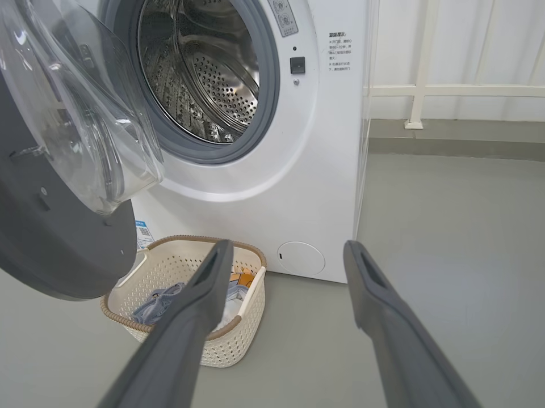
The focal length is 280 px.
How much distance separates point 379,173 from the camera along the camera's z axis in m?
1.022

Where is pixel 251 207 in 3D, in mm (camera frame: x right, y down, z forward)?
(-42, 8, 548)

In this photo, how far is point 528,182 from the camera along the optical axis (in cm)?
87.0

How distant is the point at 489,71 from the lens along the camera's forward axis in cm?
98.3

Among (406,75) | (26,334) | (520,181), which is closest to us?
(26,334)

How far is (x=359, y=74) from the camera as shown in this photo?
13.94 inches

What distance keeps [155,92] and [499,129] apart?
123.5 centimetres

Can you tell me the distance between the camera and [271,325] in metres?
0.553

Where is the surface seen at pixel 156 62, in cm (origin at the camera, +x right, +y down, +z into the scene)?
(-27.2, -33.4, 65.8)

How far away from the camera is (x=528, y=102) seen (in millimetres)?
1060

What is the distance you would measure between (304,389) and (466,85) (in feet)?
3.747

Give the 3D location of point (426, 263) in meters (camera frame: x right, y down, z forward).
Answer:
(0.352, 0.138, 0.639)

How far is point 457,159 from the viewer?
1.042 metres

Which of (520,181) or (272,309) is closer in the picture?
(272,309)

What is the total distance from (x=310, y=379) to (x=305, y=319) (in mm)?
114

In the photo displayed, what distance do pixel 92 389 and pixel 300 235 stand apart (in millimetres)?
464

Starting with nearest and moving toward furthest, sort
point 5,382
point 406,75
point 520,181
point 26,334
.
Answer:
point 5,382 < point 26,334 < point 520,181 < point 406,75

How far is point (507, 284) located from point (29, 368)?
3.211ft

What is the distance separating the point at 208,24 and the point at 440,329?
855 mm

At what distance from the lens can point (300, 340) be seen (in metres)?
0.520

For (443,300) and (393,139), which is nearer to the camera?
(443,300)

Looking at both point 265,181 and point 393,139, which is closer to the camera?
point 265,181

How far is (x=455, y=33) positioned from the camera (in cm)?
96.0
